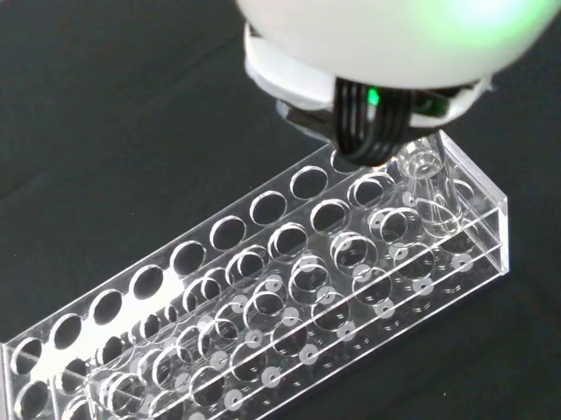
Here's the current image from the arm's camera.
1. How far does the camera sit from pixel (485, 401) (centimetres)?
25.5
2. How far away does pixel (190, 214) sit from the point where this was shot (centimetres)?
38.1
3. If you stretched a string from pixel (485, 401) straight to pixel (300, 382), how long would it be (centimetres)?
9.3
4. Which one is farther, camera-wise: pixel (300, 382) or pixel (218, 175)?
pixel (218, 175)
